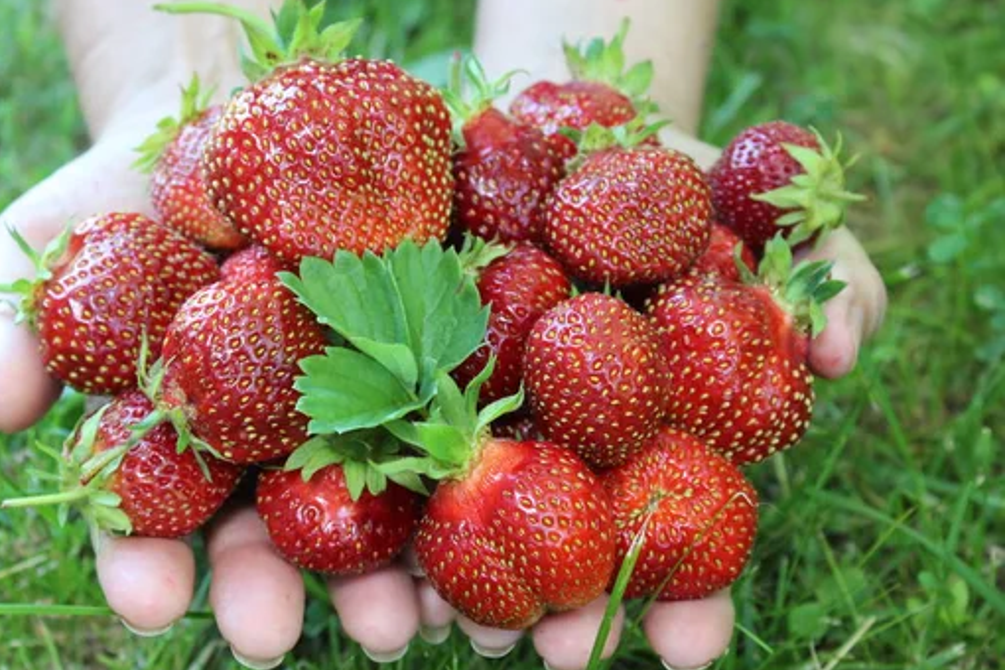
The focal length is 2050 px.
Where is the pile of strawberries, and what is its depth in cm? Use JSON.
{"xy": [444, 326], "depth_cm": 36.4}
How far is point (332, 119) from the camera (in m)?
0.369
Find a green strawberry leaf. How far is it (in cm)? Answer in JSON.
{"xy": [349, 393], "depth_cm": 35.6}
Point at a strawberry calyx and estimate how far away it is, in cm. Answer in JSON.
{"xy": [278, 32], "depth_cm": 38.2}
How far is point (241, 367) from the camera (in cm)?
36.2
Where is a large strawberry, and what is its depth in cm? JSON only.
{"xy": [328, 142], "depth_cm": 36.9}
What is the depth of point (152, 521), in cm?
37.6
